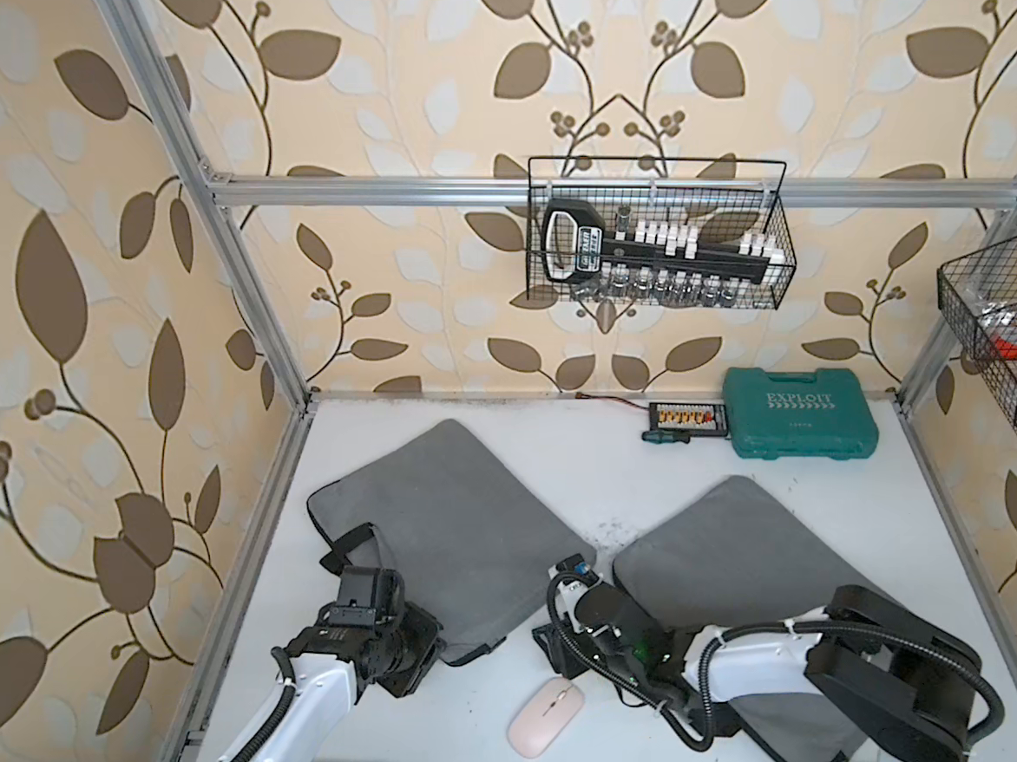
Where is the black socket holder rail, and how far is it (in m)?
(575, 248), 0.868 m
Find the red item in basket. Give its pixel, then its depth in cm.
(1011, 341), 82.1 cm
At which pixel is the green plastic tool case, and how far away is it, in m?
(826, 414), 1.143 m
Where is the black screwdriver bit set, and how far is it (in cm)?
(669, 422), 117.4 cm
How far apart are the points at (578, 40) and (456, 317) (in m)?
0.478
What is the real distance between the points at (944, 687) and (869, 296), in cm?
79.9
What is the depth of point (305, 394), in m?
1.263
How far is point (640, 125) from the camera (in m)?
0.882
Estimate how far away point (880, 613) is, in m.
0.519
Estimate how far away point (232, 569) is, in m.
1.054
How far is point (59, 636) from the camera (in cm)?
69.5
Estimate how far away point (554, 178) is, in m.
0.937
